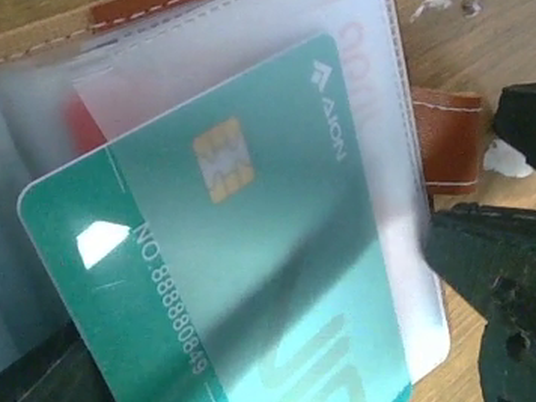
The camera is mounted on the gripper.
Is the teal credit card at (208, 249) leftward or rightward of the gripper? left
